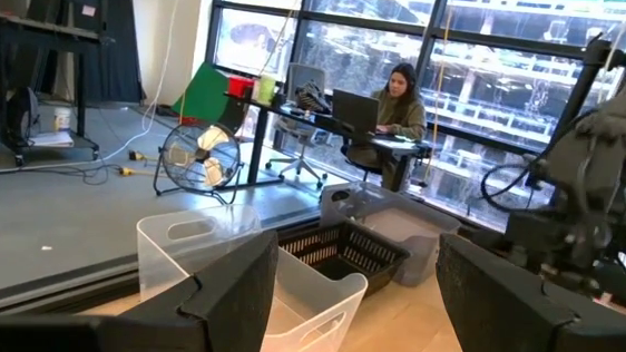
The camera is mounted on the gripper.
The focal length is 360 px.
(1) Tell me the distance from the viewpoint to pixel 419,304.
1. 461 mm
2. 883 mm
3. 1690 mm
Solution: 1
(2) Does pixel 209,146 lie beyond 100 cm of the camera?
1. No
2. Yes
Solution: 2
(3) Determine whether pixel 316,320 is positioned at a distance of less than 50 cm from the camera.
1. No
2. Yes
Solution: 2
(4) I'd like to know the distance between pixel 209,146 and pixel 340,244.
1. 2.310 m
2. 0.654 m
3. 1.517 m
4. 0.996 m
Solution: 1
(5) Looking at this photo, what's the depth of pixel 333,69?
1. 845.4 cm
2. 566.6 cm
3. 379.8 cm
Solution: 3
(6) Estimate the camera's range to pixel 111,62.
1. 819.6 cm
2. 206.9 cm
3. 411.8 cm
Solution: 3
